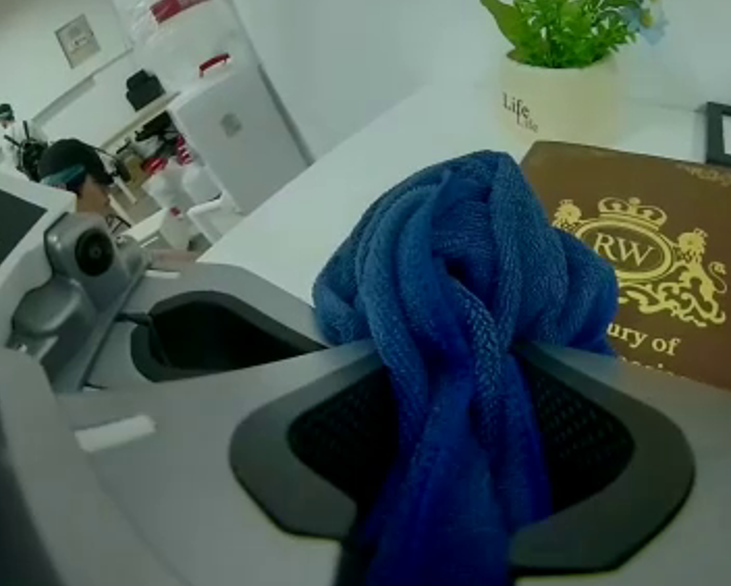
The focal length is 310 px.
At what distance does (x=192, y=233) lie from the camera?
6.287 ft

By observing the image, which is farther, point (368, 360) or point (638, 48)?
point (638, 48)

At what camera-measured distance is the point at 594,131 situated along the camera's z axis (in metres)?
0.180

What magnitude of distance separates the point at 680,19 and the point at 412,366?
337 mm

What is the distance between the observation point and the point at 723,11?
68 mm

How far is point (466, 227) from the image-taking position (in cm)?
9.0

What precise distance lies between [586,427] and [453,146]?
27.4 centimetres

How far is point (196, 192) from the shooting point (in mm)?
1626

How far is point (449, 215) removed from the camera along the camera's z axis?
0.092 m

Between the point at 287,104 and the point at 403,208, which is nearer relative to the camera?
the point at 403,208

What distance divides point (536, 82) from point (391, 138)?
7.02 inches

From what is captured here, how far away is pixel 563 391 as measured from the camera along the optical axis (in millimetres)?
67

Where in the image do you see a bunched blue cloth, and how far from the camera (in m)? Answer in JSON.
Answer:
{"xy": [455, 271], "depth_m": 0.090}

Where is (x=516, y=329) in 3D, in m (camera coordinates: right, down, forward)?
(0.043, 0.013, 0.087)

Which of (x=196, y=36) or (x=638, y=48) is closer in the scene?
(x=638, y=48)

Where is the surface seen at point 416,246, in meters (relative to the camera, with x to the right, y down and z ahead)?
(0.014, -0.013, 0.089)

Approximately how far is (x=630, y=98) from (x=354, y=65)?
19.04 inches

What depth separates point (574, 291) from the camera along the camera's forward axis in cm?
8.7
